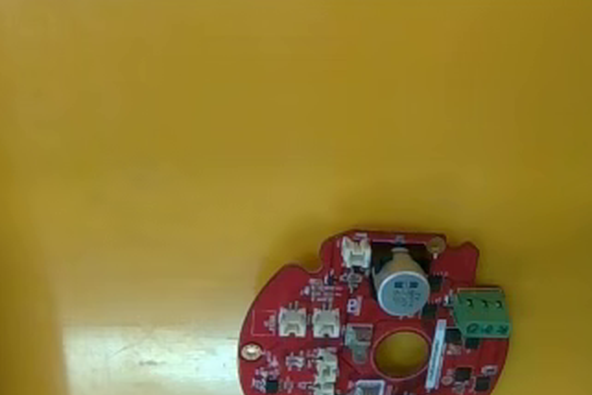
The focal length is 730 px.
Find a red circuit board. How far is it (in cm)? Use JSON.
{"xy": [283, 383], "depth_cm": 23.9}
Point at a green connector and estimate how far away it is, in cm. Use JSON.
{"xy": [485, 312], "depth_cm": 23.4}
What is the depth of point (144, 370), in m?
0.255
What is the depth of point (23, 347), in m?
0.252
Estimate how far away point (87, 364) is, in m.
0.255
